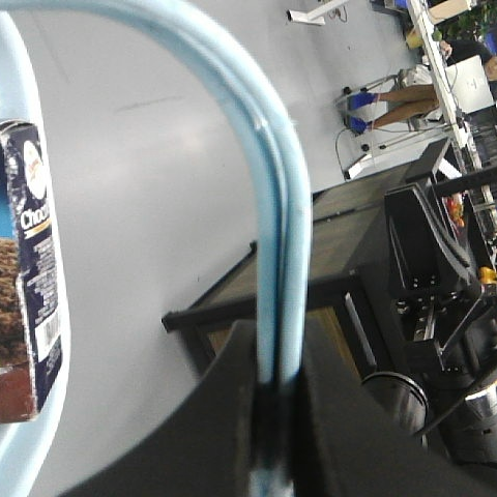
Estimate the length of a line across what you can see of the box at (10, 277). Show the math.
Physical size: about 12.0 cm
Opposite edges: (10, 121), (10, 421)
Size in the image = 421 - 121 = 300 px
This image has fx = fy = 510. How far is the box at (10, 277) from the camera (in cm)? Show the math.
Distance = focal length * physical size / size in the image = 510 * 12.0 / 300 = 20.4 cm
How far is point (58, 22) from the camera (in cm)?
150.6
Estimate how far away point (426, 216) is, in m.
0.355
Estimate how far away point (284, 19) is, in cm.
318.3
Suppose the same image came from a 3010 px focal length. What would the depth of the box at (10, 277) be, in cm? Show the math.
Distance = focal length * physical size / size in the image = 3010 * 12.0 / 300 = 120.4 cm
